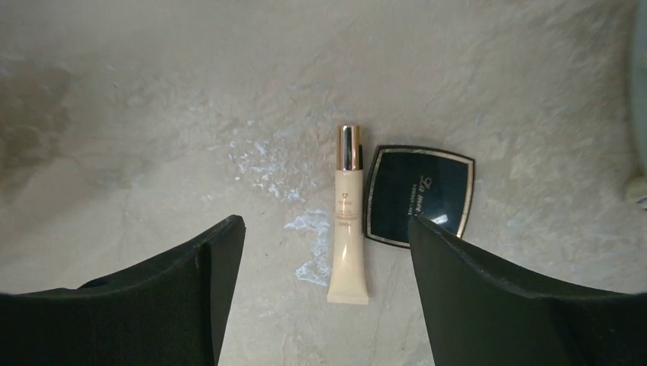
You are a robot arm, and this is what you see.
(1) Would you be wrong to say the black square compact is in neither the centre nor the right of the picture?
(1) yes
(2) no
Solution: 1
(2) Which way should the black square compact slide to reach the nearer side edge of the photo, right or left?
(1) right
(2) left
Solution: 1
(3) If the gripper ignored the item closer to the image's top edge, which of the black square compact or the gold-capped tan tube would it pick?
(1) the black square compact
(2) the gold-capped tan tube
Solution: 2
